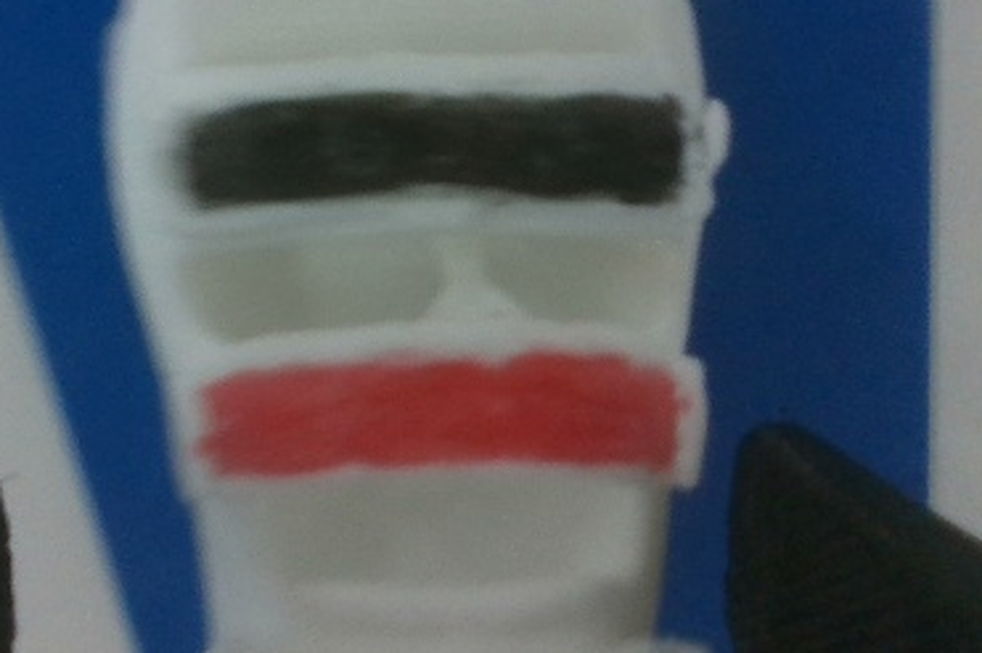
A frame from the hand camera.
<question>What's the range from the camera to the shoe at x=422, y=257 in cm? Roughly is fine.</question>
<answer>10</answer>
<question>What is the two-direction offset between the gripper axis and the shoe at x=422, y=257 in cm? Roughly is fine. Positive means right and down.</question>
<answer>(0, -3)</answer>
